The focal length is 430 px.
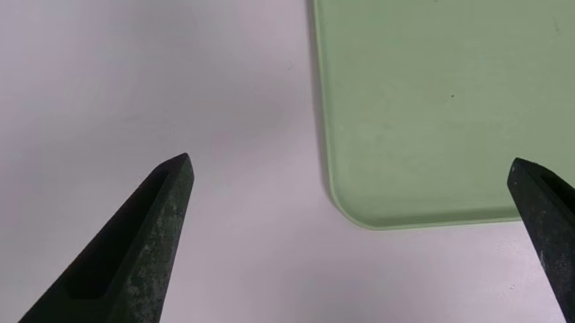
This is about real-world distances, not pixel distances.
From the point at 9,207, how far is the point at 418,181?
0.318 metres

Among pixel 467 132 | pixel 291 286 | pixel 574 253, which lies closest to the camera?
pixel 574 253

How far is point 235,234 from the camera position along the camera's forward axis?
1.040 feet

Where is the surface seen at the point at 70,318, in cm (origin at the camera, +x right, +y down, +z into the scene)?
(-3.6, 2.6, 7.1)

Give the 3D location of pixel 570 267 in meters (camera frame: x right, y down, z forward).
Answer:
(0.063, 0.024, 0.089)

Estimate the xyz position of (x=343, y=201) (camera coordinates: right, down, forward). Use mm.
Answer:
(40, 29, 301)

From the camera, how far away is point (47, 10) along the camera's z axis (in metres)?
0.341

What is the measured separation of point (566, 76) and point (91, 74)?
34.0 centimetres

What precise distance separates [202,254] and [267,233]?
0.053m

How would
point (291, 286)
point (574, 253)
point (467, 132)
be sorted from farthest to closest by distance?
point (291, 286) → point (467, 132) → point (574, 253)

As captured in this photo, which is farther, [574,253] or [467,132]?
[467,132]

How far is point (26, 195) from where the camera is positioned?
1.138 ft

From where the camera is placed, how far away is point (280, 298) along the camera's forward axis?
0.312m

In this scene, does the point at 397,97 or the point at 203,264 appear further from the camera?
the point at 203,264

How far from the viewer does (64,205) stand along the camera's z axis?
34.1 centimetres

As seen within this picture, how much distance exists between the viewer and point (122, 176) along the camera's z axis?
1.089 feet

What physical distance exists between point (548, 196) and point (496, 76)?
0.685 feet

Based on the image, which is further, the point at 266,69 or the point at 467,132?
the point at 266,69

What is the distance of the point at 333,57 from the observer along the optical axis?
301 millimetres

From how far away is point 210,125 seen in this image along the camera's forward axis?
31.9cm

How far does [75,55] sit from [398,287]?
298mm

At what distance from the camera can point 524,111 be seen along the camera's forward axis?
0.913 feet

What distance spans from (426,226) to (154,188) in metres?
0.229
